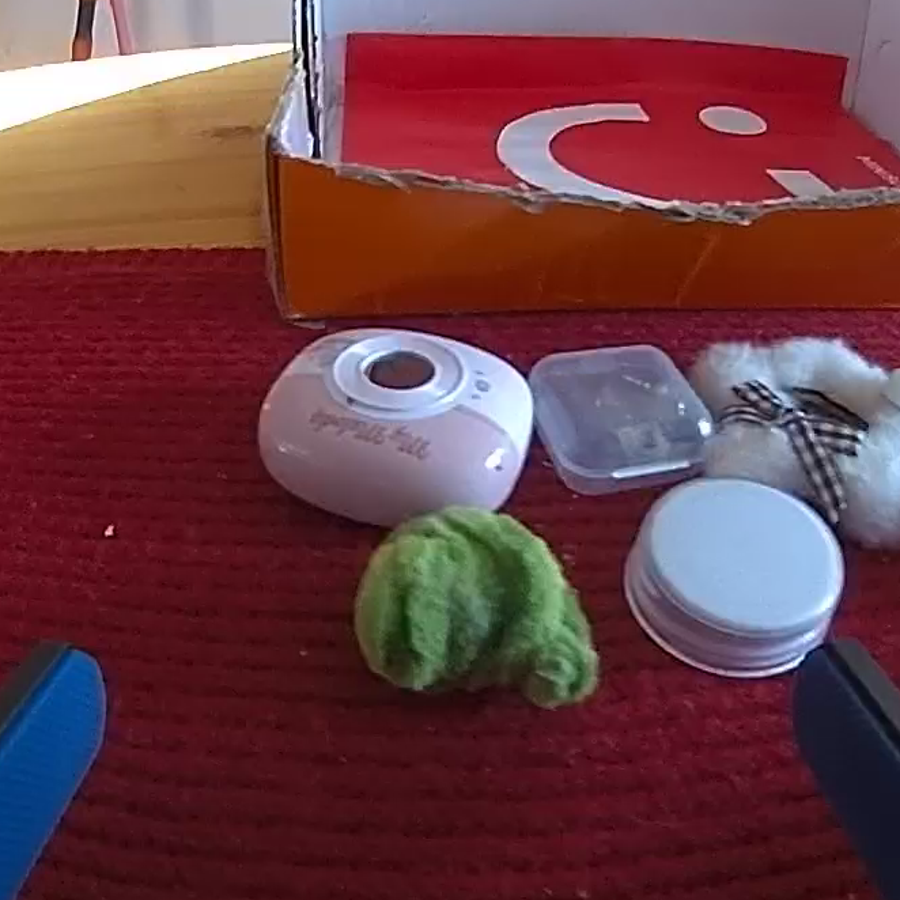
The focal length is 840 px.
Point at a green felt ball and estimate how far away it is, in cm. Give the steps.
Position in the image: (462, 597)
Opposite edges: (470, 688), (492, 512)
Span in pixels = √((492 − 470)² + (688 − 512)²) = 177 px
True span ≈ 2.7 cm
Depth = focal length × true span ÷ span in pixels = 840 × 2.7 ÷ 177 = 12.8 cm
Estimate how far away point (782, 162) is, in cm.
31.0
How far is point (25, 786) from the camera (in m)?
0.080
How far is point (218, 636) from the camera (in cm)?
13.8
